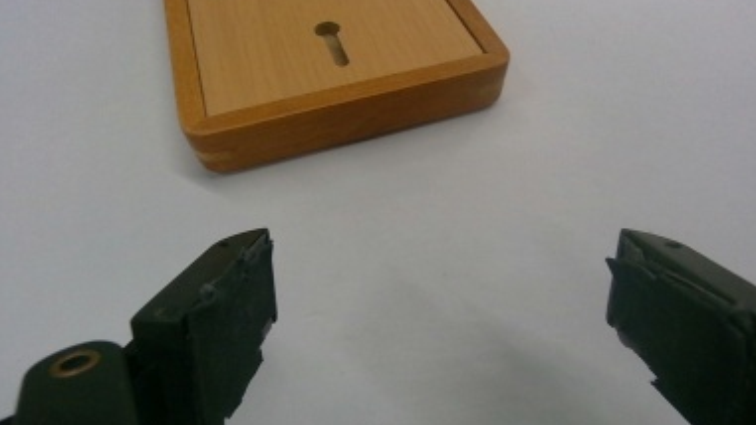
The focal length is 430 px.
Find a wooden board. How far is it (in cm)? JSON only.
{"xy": [298, 60], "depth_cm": 15.9}
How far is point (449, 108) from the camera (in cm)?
16.8
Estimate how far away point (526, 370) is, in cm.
12.4
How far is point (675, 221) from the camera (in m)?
0.152
